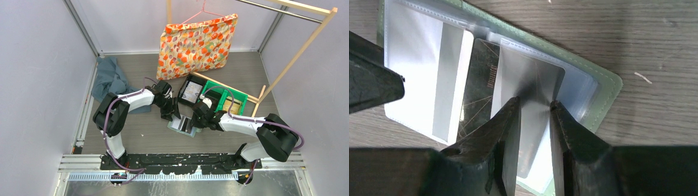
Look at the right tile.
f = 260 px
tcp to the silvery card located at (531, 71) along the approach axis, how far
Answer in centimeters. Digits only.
1.3
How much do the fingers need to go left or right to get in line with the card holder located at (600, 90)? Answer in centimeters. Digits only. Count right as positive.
3.6
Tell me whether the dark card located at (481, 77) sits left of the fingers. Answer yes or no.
yes
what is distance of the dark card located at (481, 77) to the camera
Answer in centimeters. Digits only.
15.5
